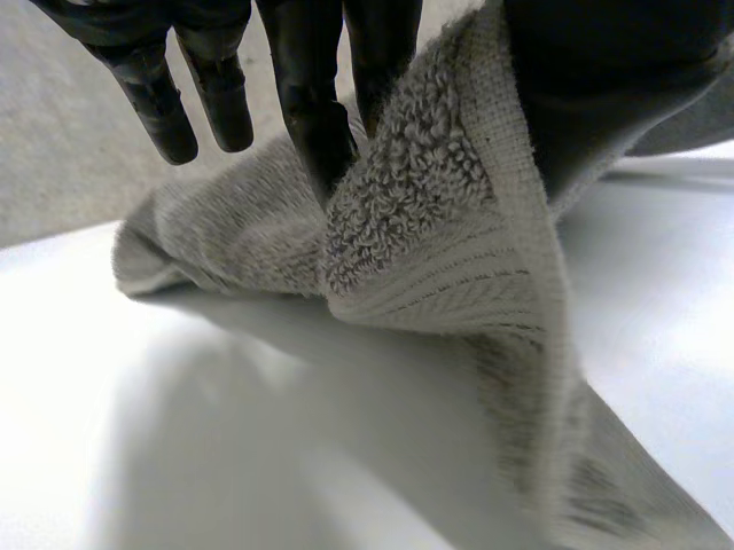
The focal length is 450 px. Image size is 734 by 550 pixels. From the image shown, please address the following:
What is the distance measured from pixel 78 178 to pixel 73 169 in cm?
1.2

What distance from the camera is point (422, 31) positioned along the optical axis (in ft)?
2.508

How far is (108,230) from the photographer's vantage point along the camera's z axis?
0.524m

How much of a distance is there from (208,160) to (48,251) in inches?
9.80

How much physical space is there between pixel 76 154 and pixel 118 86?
9.8cm

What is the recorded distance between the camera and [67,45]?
0.512 m

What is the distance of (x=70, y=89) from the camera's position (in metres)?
0.524

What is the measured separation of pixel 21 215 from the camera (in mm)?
528

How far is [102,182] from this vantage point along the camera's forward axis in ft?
1.850

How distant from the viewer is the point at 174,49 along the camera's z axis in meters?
0.570

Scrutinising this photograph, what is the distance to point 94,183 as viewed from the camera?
1.836 ft

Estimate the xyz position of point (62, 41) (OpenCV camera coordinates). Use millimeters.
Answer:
(-349, -271, 510)

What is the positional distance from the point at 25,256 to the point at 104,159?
16.3cm

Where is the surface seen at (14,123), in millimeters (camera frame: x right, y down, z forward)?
(-400, -176, 504)

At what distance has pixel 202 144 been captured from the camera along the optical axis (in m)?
0.617

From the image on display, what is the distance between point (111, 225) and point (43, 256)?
0.443 feet

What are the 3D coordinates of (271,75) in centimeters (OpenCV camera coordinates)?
(-13.9, -29.3, 64.2)
